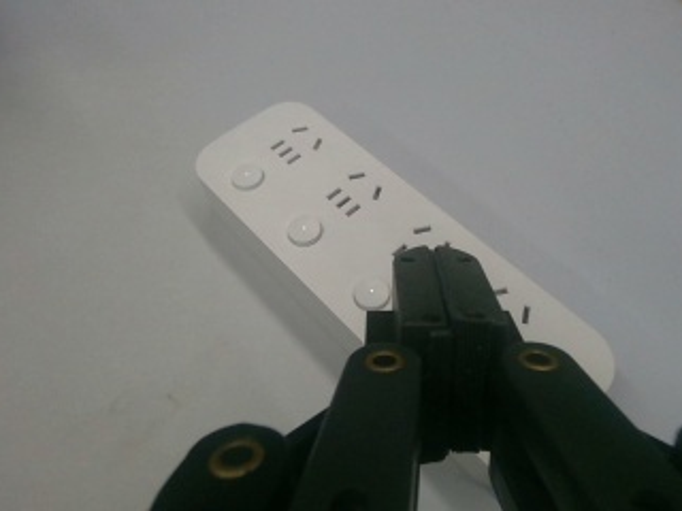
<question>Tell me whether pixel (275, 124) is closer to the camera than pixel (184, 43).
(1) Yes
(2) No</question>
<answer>1</answer>
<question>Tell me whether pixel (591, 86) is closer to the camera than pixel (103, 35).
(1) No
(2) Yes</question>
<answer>2</answer>
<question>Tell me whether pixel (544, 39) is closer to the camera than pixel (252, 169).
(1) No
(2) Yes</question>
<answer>1</answer>
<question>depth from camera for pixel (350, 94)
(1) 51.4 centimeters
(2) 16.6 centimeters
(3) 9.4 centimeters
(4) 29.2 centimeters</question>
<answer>4</answer>
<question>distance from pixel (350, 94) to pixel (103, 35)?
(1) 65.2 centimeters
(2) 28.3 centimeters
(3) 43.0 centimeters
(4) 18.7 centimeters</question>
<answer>4</answer>
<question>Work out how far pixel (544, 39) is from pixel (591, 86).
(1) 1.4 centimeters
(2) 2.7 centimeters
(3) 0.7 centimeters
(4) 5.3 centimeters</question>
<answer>4</answer>
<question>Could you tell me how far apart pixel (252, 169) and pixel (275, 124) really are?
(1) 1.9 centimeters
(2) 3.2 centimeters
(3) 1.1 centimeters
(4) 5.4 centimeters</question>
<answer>2</answer>
